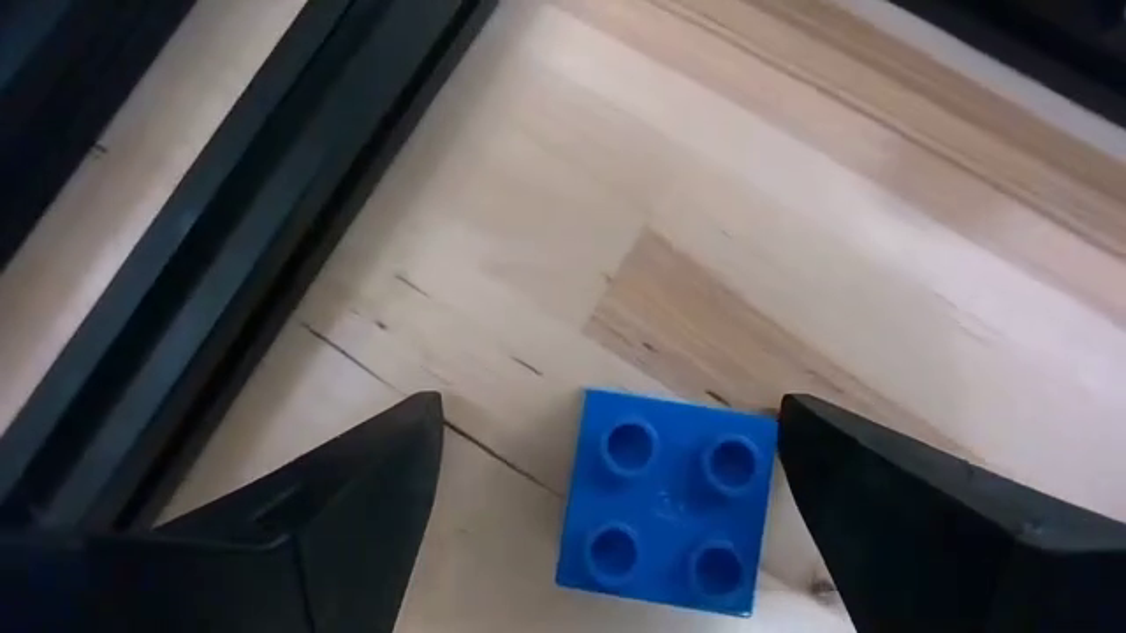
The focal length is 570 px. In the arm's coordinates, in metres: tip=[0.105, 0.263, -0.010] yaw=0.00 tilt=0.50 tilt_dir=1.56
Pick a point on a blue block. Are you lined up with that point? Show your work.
Blue block: at (674, 458)
Going straight down, the gripper lands at: (619, 421)
Offset right in the picture ≈ 0.007 m
Offset up in the picture ≈ -0.006 m
Picture right, in the arm's axes = (cos(yaw), sin(yaw)) = (cos(0.00), sin(0.00)) = (1.000, 0.000)
Picture up, in the arm's axes = (-sin(yaw), cos(yaw)) = (0.000, 1.000)
Move = offset right × picture right + offset up × picture up = 0.007 × (1.000, 0.000) + (-0.006) × (0.000, 1.000) = (0.007, -0.006) m
Goal = tip + move = (0.105, 0.263) + (0.007, -0.006) = (0.112, 0.257) m
Distance to move = √(0.007² + (-0.006)²) = 0.009 m
Lined up (within 0.02 m)? 0.009 < 0.02, so yes
